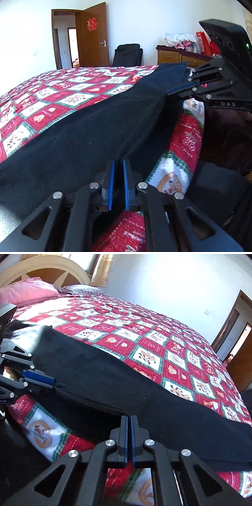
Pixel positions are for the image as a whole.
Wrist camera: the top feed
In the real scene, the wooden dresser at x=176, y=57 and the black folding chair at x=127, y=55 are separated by 41.9 inches, point to point.
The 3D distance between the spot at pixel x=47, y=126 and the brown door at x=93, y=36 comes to 108.2 inches.
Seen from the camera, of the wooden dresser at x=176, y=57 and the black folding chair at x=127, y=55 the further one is the black folding chair.
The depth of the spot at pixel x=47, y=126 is 7.7 inches.
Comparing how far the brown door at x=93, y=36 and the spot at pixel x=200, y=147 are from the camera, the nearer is the spot at pixel x=200, y=147.
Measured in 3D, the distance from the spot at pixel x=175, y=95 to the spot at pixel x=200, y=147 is 4.2 inches.
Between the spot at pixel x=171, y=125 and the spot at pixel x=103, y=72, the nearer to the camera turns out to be the spot at pixel x=171, y=125.
